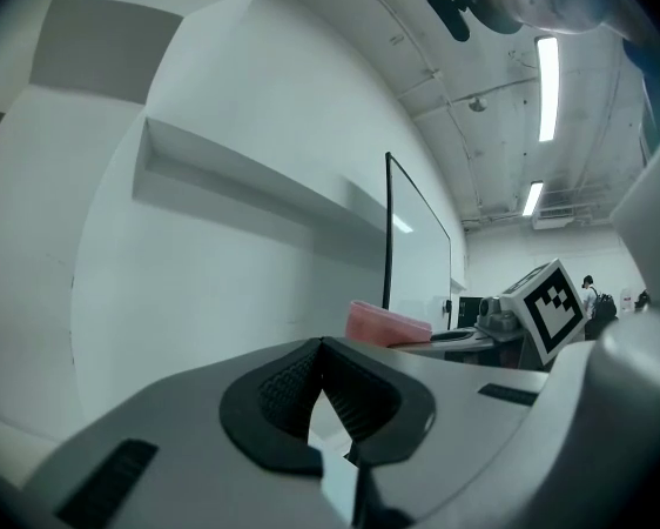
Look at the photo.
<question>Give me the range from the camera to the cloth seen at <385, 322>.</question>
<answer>approximately 18.3cm</answer>
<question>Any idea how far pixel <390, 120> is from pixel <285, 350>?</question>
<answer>approximately 157.1cm</answer>
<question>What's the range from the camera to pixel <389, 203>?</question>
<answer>approximately 55.9cm</answer>
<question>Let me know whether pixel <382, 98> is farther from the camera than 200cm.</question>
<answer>nope</answer>
